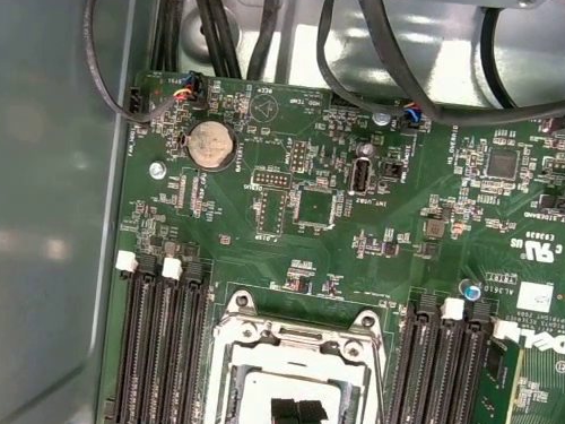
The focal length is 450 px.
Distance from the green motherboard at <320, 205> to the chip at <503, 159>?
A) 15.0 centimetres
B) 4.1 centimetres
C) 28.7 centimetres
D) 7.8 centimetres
D)
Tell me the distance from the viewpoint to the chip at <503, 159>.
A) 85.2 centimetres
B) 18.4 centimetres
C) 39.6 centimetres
B)
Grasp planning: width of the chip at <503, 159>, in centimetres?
1.2 centimetres
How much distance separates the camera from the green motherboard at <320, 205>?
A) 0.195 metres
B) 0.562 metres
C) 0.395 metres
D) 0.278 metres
A)
